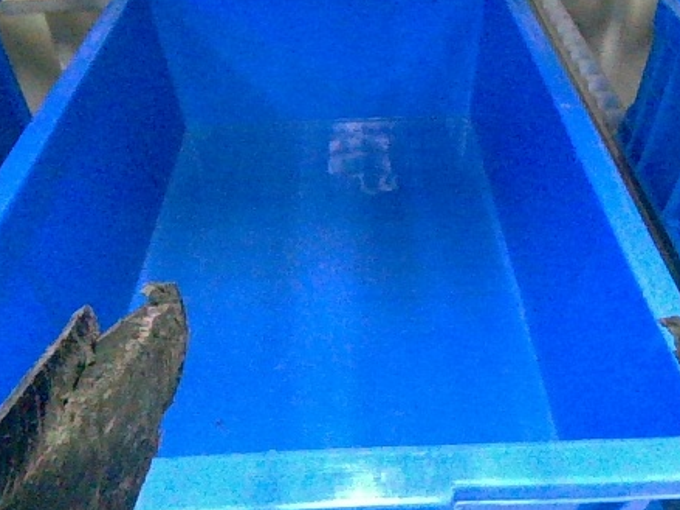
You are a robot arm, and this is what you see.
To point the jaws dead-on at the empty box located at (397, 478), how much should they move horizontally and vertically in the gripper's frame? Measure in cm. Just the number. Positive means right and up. -0.2, -13.2
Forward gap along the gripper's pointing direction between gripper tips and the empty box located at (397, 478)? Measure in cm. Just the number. 6.3
